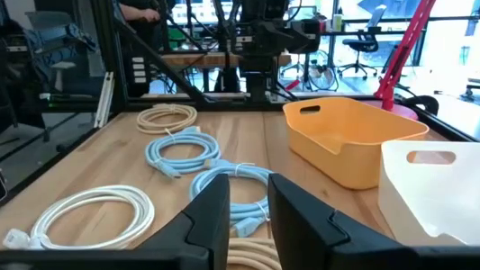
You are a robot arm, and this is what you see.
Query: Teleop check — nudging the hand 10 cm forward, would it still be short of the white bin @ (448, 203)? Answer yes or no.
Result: yes
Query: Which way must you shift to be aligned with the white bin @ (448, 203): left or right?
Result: The white bin @ (448, 203)? right.
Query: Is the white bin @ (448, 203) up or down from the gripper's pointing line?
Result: Move the gripper down.
